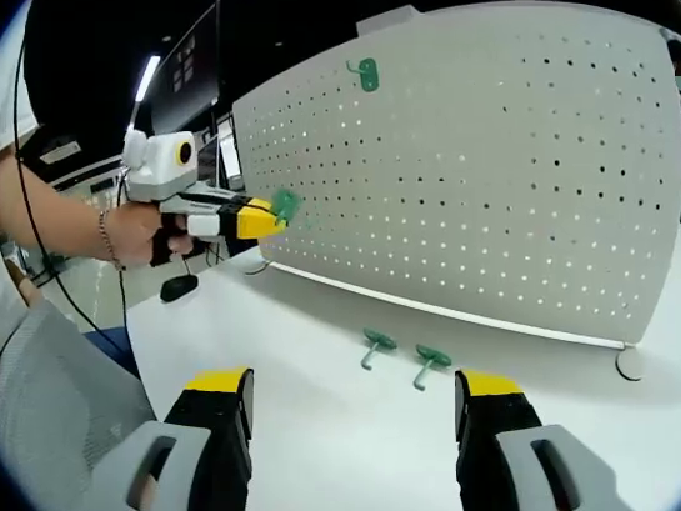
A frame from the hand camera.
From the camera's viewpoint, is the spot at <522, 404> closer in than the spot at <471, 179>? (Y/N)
Y
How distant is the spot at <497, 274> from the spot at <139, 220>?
about 39.7 cm
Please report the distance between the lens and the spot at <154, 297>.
about 51.3 cm
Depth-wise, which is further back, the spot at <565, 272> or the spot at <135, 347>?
the spot at <135, 347>
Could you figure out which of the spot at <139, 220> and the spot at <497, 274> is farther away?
the spot at <497, 274>
